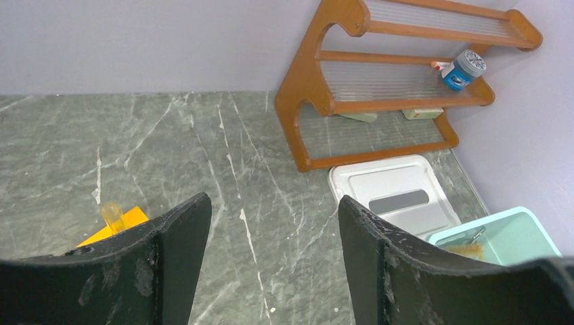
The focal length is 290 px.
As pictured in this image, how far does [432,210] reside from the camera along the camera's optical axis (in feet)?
2.130

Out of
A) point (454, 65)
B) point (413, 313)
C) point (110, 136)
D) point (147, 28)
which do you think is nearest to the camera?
point (413, 313)

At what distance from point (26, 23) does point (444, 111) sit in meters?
0.929

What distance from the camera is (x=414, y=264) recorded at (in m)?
0.064

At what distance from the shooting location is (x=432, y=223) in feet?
2.078

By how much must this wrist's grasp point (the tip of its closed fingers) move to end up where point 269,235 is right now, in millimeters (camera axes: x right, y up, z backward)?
(-23, -111, -374)

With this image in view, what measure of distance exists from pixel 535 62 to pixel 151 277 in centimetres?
84.9

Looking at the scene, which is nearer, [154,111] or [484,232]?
[154,111]

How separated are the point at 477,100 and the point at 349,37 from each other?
36.2 cm

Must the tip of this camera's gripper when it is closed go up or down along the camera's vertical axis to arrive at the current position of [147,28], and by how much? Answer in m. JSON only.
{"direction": "up", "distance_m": 0.236}

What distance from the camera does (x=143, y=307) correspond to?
7.8 cm

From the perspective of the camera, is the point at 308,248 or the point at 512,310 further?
the point at 308,248

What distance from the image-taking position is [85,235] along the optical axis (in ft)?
1.421

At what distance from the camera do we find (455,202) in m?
0.708

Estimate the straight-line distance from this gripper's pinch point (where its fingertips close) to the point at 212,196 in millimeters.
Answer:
397

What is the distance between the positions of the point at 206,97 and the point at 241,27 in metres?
0.172

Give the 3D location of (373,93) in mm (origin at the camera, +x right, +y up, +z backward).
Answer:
(170, 138, -570)

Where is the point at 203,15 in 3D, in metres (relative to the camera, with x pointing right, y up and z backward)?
(-0.136, 0.243, -0.475)

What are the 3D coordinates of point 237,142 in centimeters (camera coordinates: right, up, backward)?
(-9.8, 4.4, -59.4)

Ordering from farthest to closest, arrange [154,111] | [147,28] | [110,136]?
[154,111]
[110,136]
[147,28]

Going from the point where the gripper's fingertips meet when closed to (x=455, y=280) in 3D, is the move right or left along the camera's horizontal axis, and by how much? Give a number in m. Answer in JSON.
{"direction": "right", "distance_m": 0.034}

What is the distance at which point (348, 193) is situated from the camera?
60.2 cm

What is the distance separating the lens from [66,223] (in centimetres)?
43.3

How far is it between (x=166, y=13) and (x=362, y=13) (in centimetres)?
29.9

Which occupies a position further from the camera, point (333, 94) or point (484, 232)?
point (484, 232)

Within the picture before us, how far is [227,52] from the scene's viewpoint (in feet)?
1.820

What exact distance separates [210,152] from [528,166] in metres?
0.724
